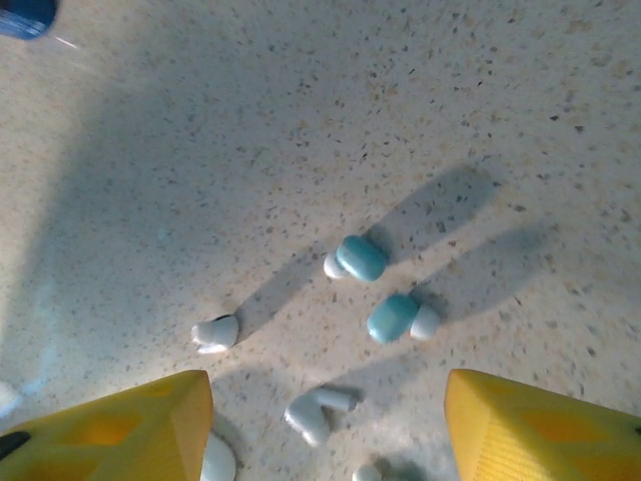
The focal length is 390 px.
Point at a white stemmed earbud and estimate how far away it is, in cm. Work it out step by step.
Pixel: (303, 415)
Edge pixels: (299, 432), (336, 390)
Apparent size = √((336 − 299)² + (432 − 390)²) = 56 px
True size ≈ 2.4 cm
Depth = focal length × true size ÷ apparent size = 390 × 2.4 ÷ 56 = 16.7 cm
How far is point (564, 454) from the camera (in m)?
0.06
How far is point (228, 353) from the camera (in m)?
0.21
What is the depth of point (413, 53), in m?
0.16
